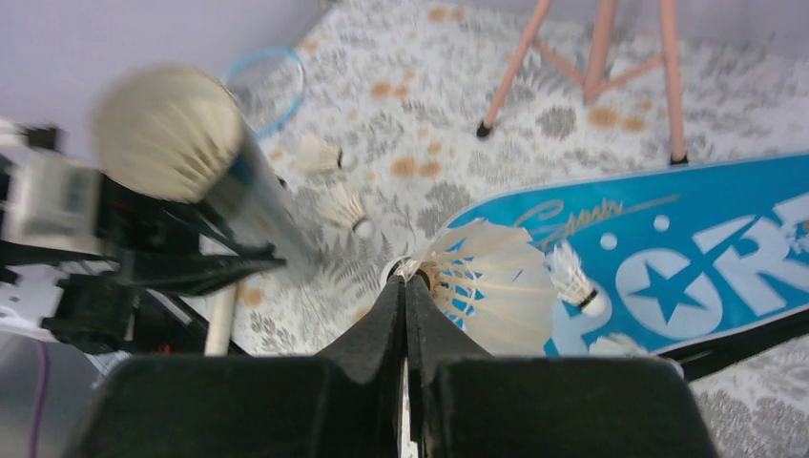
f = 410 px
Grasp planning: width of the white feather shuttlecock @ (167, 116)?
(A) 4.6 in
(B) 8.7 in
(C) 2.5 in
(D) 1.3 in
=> C
